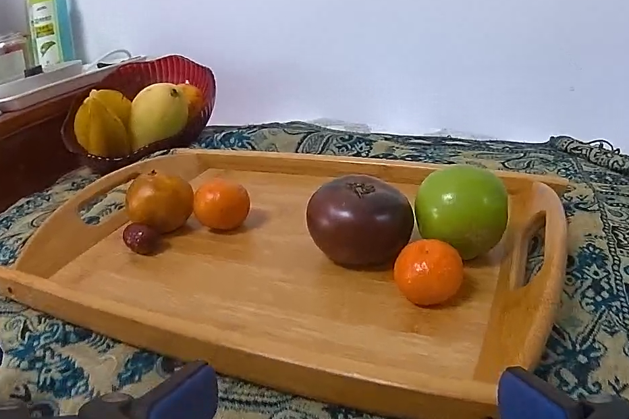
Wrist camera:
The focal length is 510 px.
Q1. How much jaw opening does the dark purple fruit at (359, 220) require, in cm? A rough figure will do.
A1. 6

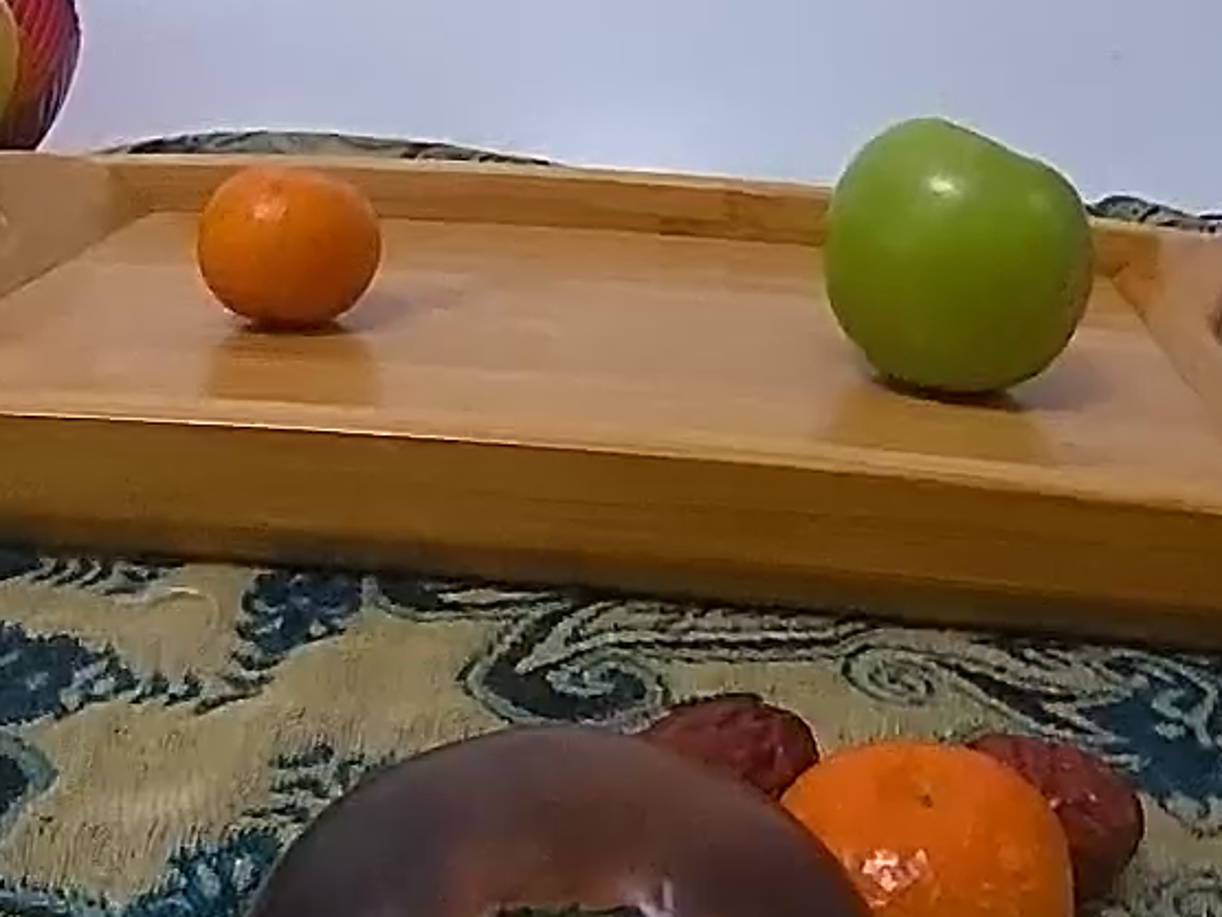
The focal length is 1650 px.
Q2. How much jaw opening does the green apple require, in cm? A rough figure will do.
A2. 6

